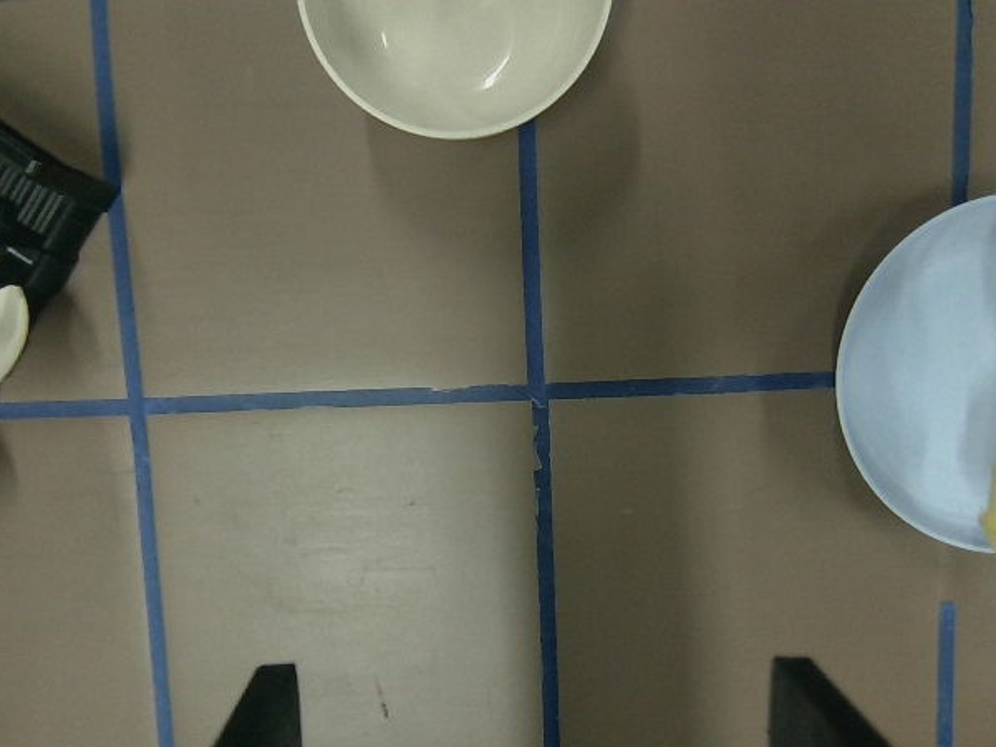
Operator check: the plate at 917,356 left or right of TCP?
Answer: right
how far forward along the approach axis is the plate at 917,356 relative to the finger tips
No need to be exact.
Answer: Approx. 34 cm.
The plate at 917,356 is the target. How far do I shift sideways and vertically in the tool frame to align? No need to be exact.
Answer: Right 27 cm, up 5 cm.
